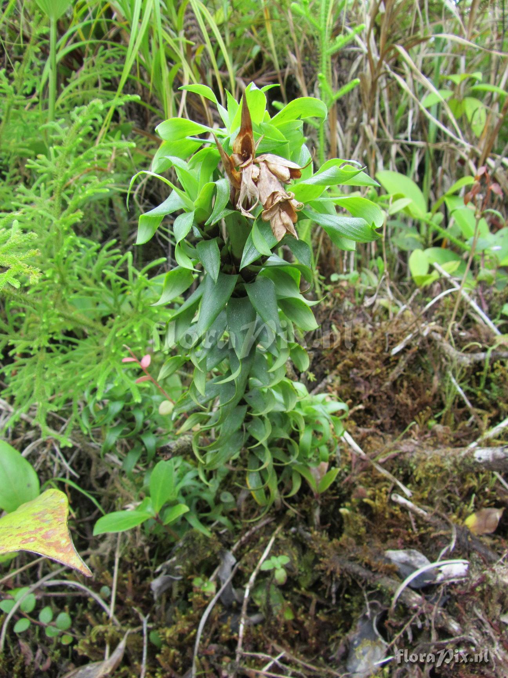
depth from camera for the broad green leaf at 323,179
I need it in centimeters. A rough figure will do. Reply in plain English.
Somewhere near 44 cm.
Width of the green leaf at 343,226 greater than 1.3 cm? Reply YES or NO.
YES
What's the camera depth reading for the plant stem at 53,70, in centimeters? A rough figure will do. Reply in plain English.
It's roughly 77 cm from the lens.
